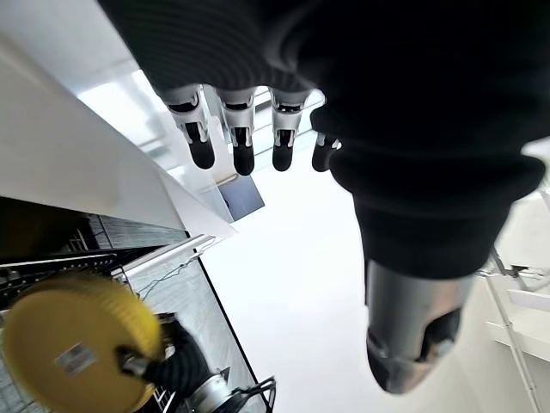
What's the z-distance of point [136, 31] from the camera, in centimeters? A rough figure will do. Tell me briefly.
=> Relative to the camera, point [136, 31] sits at a depth of 7 centimeters.
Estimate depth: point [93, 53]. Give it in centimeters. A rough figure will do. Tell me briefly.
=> The camera is separated from point [93, 53] by 10 centimeters.
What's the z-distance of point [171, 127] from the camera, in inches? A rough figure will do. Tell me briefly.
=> Point [171, 127] sits 8 inches from the camera.
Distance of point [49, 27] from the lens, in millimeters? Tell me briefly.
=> Seen from the camera, point [49, 27] lies at a depth of 73 millimeters.
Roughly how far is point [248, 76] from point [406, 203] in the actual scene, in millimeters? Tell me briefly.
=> Taking depth into account, point [248, 76] and point [406, 203] are 62 millimeters apart.
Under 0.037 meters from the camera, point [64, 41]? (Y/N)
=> N
